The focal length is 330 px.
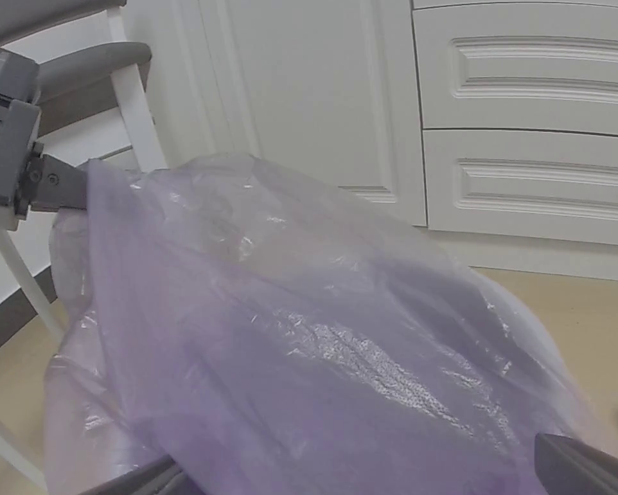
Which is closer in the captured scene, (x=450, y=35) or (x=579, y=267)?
(x=450, y=35)

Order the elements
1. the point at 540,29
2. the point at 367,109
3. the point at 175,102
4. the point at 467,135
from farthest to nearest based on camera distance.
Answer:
the point at 175,102 → the point at 367,109 → the point at 467,135 → the point at 540,29

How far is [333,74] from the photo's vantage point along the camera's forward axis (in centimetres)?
52.6

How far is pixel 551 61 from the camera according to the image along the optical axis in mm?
348

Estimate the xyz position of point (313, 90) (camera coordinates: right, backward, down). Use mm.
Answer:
(2, -558, -272)

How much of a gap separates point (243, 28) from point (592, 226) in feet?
2.286

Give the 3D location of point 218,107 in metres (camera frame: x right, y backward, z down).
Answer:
(-0.195, -0.677, -0.290)

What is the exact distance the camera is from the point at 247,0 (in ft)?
1.727

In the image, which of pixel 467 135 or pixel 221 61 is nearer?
pixel 467 135

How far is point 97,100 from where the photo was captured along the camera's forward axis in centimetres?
27.3

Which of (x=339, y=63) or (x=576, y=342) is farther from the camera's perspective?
(x=339, y=63)

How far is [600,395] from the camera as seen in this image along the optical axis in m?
0.286

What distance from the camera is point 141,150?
11.91 inches

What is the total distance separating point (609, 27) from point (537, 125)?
0.176 metres

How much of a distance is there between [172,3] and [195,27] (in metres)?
0.087

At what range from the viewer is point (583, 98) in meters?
0.346

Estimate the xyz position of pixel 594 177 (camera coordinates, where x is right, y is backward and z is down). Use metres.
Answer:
(0.423, -0.385, -0.118)

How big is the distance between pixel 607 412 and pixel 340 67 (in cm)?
62.6

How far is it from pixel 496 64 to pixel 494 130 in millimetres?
98

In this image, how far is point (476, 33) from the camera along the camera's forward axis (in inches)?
15.14

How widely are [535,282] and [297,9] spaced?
621mm

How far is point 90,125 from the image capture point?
27.6 cm

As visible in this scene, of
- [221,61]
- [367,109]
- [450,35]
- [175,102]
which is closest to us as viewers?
[450,35]
